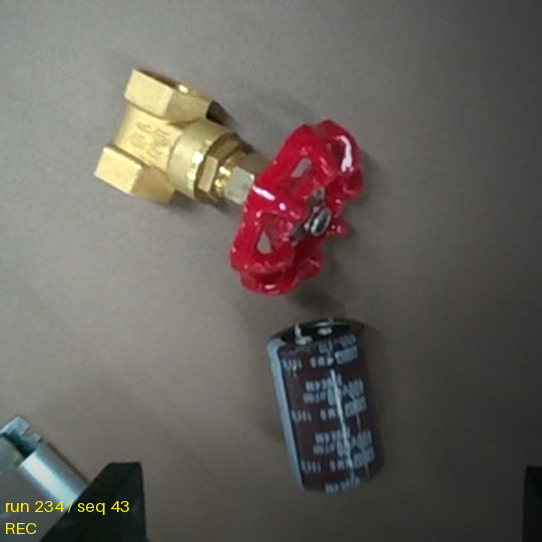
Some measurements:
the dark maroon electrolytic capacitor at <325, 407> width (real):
2.8 cm
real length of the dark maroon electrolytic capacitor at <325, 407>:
5.2 cm
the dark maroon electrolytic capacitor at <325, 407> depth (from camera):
21.2 cm
